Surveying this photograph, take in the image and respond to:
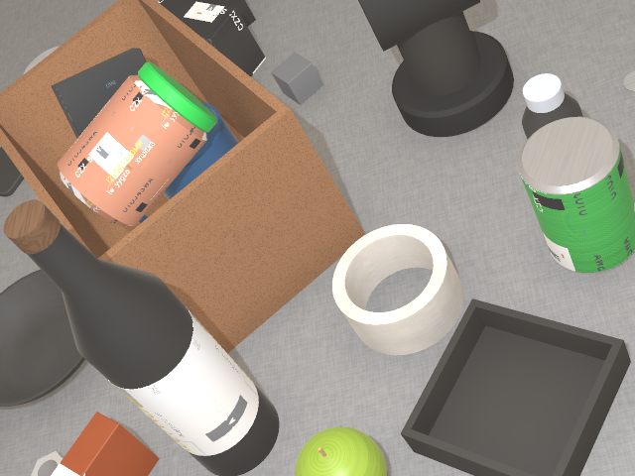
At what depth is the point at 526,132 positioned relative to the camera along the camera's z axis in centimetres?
81.2

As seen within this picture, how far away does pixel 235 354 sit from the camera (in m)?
0.90

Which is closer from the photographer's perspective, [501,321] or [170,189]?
[501,321]

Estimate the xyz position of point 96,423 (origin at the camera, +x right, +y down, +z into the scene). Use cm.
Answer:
(-17.9, 15.1, 82.0)

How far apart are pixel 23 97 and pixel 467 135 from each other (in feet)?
1.42

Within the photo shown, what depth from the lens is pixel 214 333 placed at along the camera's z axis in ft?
2.88

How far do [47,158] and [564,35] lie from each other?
0.53m

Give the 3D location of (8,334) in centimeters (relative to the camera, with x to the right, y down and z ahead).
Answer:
(-31.0, 9.7, 101.4)

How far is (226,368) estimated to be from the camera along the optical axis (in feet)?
2.50

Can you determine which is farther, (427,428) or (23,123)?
(23,123)

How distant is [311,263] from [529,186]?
23.2cm

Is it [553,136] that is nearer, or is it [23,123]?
[553,136]

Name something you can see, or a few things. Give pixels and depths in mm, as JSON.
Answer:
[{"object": "can", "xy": [579, 193], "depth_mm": 722}]

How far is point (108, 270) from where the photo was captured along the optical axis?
0.67 m

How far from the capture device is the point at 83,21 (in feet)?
4.40

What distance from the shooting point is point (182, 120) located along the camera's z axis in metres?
0.85

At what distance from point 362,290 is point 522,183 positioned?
0.554 feet

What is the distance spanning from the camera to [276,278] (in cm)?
88.4
